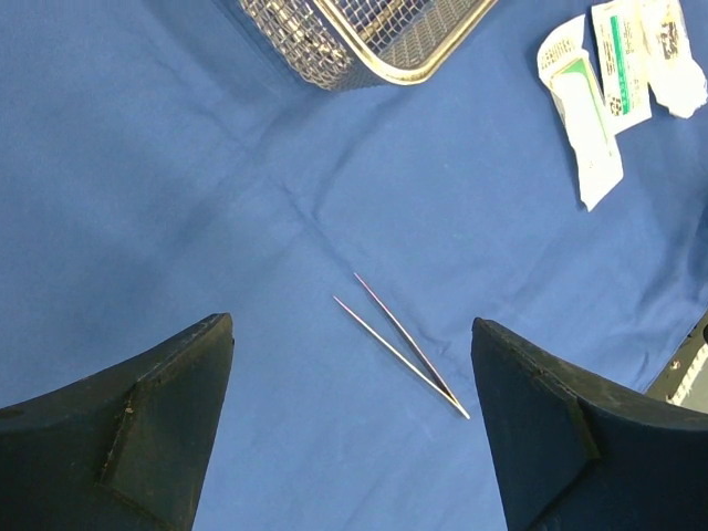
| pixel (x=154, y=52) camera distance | 0.206 meters |
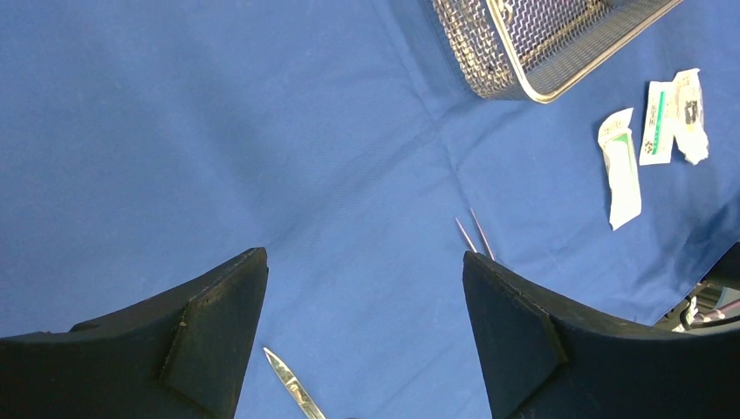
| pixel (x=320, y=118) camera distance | 0.279 meters |
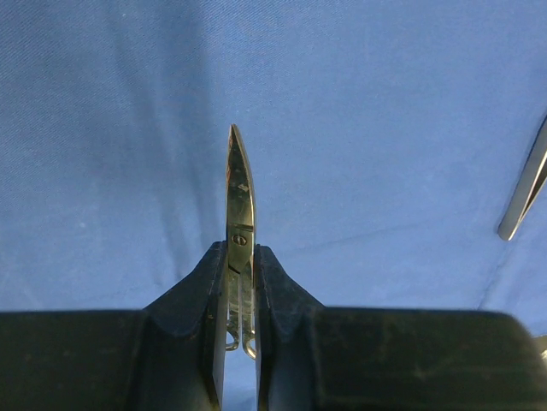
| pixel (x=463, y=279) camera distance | 0.287 meters |
